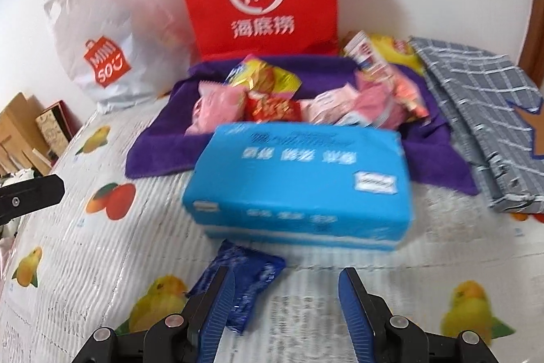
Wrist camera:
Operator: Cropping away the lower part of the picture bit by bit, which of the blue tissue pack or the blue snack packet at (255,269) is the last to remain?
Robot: the blue tissue pack
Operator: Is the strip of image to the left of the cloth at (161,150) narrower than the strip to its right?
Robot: yes
